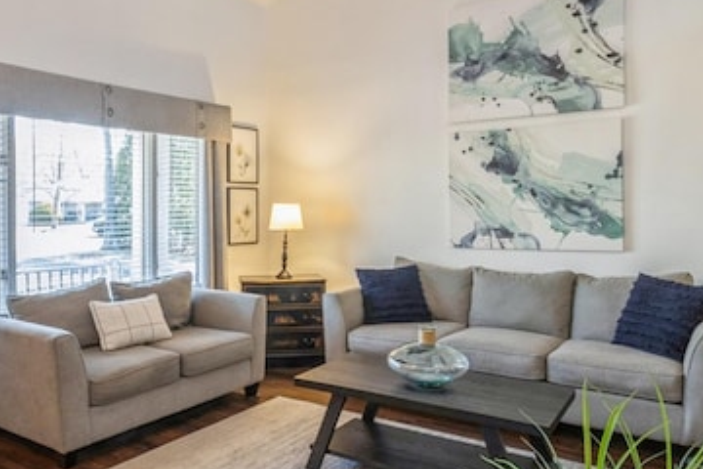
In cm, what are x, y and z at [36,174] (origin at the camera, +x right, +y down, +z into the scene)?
(-205, -39, 372)

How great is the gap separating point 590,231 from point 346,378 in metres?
2.21

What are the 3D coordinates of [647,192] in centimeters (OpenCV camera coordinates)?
(187, -28, 424)

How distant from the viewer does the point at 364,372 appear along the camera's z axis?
316cm

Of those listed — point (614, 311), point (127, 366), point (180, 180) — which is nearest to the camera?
point (127, 366)

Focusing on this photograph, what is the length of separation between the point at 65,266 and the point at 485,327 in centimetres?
287

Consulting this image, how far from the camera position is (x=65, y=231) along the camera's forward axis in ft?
12.9

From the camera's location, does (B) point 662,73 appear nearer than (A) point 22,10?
No

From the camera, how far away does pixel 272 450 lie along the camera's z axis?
323 cm

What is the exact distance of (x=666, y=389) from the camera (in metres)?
3.38

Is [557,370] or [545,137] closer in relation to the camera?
[557,370]

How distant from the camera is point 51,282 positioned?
12.8 feet

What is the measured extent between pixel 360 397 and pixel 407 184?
245 centimetres

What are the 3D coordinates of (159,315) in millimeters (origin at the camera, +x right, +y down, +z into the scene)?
(-1218, 508, 3738)

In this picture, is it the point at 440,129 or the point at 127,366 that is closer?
the point at 127,366

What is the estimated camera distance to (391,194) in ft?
16.7

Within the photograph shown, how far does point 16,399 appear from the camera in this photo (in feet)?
9.85

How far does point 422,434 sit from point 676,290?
5.40ft

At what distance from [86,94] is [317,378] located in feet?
7.87

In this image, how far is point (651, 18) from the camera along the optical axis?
4158 mm

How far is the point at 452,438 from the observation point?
333 cm

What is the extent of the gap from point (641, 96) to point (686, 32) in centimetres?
44

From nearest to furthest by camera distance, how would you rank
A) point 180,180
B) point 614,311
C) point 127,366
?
point 127,366 < point 614,311 < point 180,180
